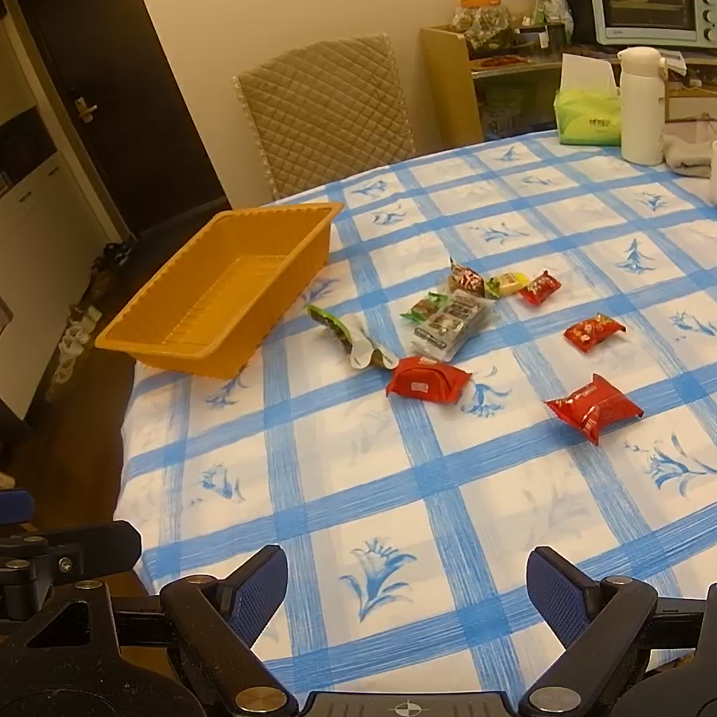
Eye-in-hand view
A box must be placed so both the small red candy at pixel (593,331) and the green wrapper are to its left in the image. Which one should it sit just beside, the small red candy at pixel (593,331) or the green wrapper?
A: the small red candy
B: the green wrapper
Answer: A
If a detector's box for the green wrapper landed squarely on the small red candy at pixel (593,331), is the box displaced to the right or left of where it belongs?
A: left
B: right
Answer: B
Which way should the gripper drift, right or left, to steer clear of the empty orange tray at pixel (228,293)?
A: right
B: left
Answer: A
